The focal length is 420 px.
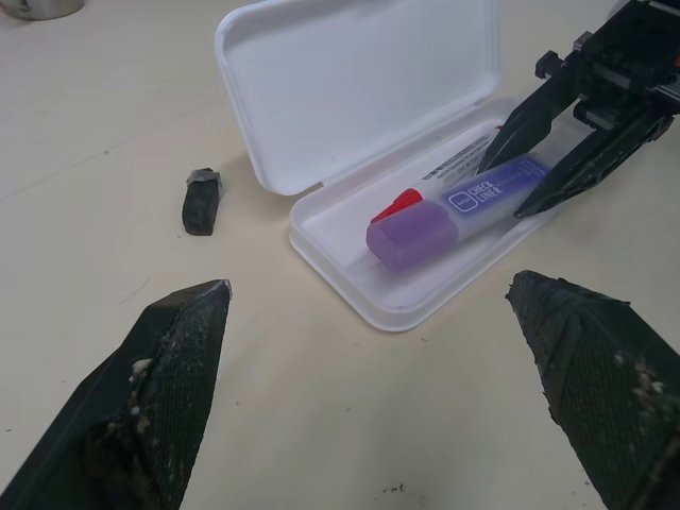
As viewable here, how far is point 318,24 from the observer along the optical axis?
0.194m

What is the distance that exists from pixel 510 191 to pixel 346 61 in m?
0.105

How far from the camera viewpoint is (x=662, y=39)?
198 millimetres

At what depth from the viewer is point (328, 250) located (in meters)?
0.211

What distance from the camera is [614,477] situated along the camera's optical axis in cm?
6.7

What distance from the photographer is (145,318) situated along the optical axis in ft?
0.244

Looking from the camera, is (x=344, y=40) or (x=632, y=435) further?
(x=344, y=40)

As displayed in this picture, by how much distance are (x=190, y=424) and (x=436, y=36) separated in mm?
246

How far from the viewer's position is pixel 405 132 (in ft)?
0.843

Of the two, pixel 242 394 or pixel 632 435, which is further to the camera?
pixel 242 394

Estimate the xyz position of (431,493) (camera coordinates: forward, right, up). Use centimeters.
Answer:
(14.1, 3.1, -7.9)

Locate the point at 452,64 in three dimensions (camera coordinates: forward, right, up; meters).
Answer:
(0.259, 0.070, 0.121)

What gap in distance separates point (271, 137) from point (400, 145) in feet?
0.293

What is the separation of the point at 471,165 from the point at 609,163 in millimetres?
73

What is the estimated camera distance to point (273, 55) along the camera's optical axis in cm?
18.6

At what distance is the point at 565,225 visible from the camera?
0.230 metres

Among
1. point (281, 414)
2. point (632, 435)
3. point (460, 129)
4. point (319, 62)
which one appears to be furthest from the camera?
point (460, 129)

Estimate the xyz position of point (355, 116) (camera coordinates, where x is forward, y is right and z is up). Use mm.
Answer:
(225, 9, 76)

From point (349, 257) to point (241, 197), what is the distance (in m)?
0.073

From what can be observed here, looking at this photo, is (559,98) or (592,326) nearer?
(592,326)

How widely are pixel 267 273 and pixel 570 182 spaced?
0.154 metres

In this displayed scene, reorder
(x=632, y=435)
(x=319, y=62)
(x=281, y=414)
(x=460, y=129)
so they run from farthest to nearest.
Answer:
(x=460, y=129)
(x=319, y=62)
(x=281, y=414)
(x=632, y=435)

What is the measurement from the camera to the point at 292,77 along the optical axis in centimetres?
19.5
